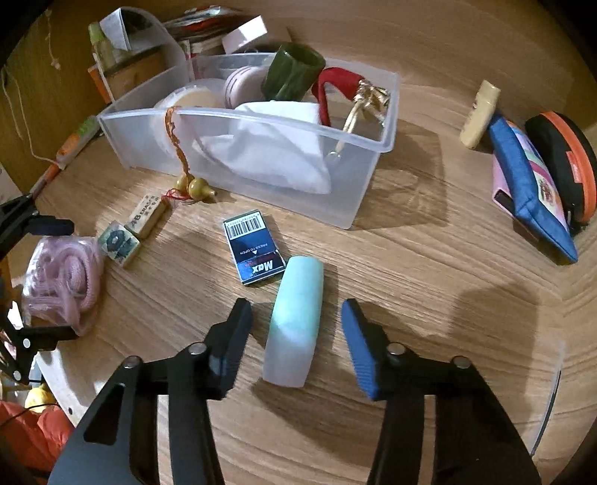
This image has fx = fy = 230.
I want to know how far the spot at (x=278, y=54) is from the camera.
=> 134mm
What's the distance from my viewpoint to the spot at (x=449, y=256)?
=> 143mm
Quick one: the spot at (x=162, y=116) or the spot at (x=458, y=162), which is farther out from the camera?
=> The spot at (x=458, y=162)
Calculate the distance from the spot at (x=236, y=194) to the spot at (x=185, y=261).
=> 65mm
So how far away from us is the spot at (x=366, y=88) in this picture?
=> 124mm
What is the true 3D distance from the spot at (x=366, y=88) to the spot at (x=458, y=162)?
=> 160mm
